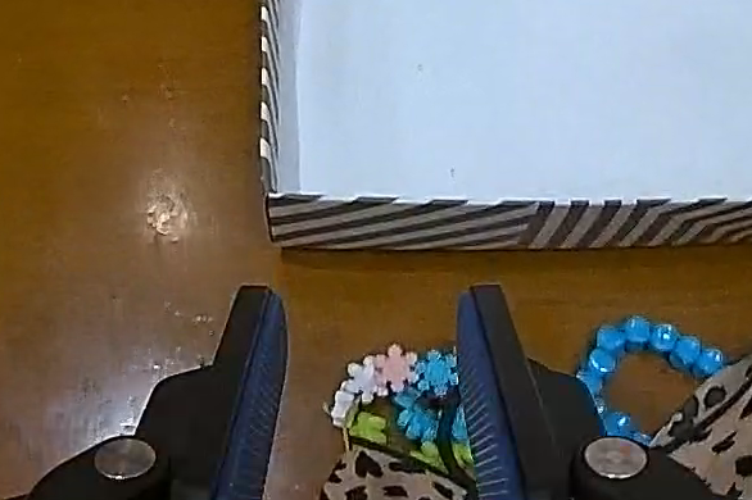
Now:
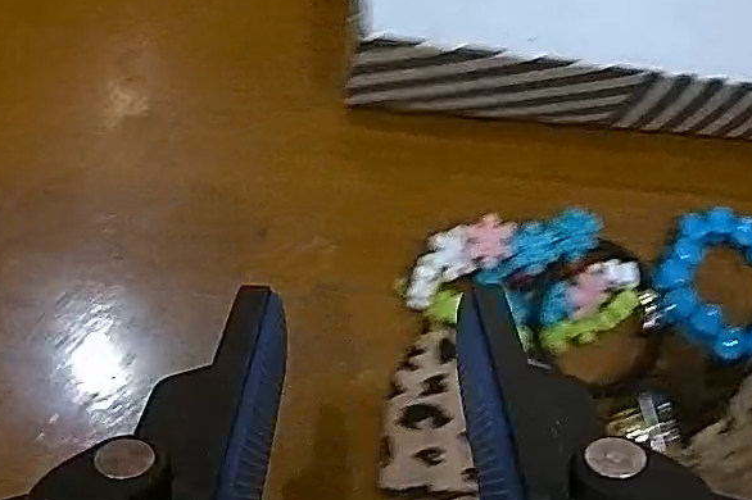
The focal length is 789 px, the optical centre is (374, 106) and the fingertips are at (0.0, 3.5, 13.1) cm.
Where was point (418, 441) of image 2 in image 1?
out of view
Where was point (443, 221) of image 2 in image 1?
[357, 352]
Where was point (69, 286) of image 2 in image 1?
[47, 420]
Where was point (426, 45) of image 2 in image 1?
[325, 199]
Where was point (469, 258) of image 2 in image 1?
[379, 384]
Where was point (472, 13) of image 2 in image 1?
[389, 160]
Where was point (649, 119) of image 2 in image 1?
[560, 240]
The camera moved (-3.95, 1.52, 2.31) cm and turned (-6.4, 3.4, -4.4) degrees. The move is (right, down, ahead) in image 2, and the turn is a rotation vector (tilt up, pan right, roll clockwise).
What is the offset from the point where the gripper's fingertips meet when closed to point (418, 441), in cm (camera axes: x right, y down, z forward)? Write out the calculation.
Match in image 1: out of view, so can't triangulate
Depth by eye ≈ 18.0 cm
Right of the camera ≈ 1.1 cm
Down from the camera ≈ 8.2 cm
From the fingertips = (right, down, depth) − fingertips = (1.1, 8.2, 18.0) − (0.0, 3.5, 13.1) = (1.1, 4.7, 4.9) cm
Between the fingers? no
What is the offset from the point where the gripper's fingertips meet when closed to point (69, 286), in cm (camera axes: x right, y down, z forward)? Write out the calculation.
Match in image 1: (47, 420)
Lens distortion: too large to triangulate
Depth by eye ≈ 19.2 cm
Right of the camera ≈ -8.0 cm
Down from the camera ≈ 4.7 cm
From the fingertips = (right, down, depth) − fingertips = (-8.0, 4.7, 19.2) − (0.0, 3.5, 13.1) = (-8.0, 1.2, 6.1) cm
Between the fingers? no
